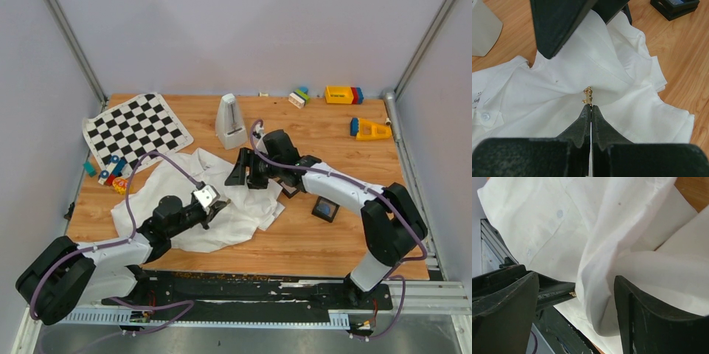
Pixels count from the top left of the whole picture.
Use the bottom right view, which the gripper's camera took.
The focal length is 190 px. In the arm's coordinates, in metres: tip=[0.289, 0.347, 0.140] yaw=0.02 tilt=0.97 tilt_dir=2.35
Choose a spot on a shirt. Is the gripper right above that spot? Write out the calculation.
Shirt: pixel (597, 236)
Spot straight below the gripper: (585, 273)
Error right in the picture ≈ -0.006 m, ignoring height (the point only appears right of the landing spot because of the viewpoint)
Error up in the picture ≈ 0.027 m
Picture right, in the arm's axes = (cos(yaw), sin(yaw)) = (cos(0.02), sin(0.02)) = (1.000, 0.020)
Picture up, in the arm's axes = (-sin(yaw), cos(yaw)) = (-0.020, 1.000)
Move = error right × picture right + error up × picture up = -0.006 × (1.000, 0.020) + 0.027 × (-0.020, 1.000) = (-0.007, 0.027) m
Target = tip + move = (0.289, 0.347) + (-0.007, 0.027) = (0.282, 0.374) m
Length of the move = √((-0.007)² + 0.027²) = 0.028 m
Lined up (within 0.02 m)? 0.028 ≥ 0.02, so no
